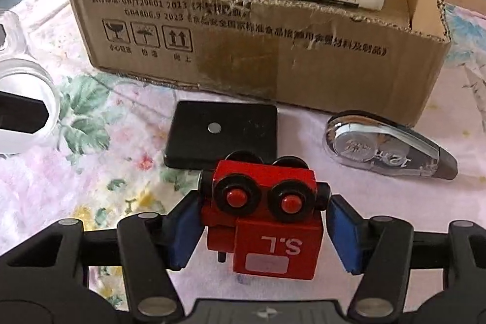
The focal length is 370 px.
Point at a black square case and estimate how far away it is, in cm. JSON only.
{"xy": [223, 135], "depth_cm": 22.5}
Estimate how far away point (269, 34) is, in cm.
21.0
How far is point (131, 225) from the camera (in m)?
0.088
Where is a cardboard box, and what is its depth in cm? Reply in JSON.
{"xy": [270, 59], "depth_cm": 22.3}
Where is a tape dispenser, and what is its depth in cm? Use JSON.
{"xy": [388, 147], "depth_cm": 20.5}
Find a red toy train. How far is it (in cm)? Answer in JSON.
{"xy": [267, 216], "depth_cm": 12.6}
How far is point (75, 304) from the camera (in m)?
0.052
